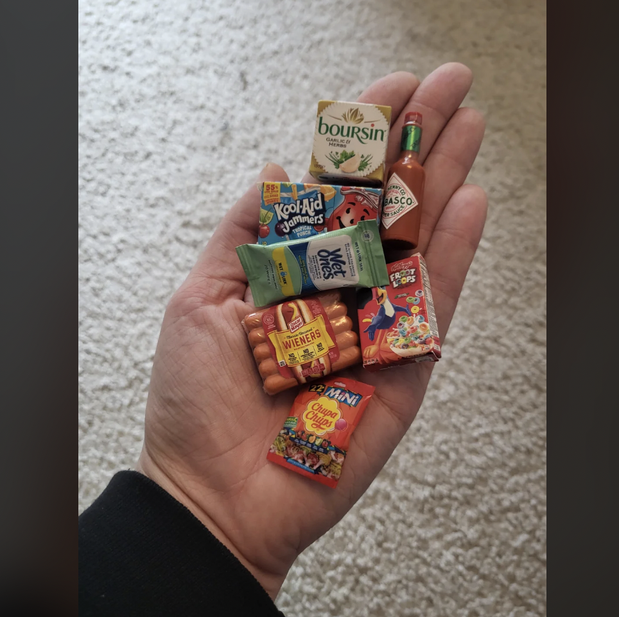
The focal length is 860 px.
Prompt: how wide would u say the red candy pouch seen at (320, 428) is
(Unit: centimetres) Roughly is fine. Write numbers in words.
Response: two centimetres

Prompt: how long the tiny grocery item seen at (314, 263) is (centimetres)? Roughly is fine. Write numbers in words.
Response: five centimetres

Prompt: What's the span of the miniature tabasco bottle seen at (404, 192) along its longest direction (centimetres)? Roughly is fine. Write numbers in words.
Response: five centimetres

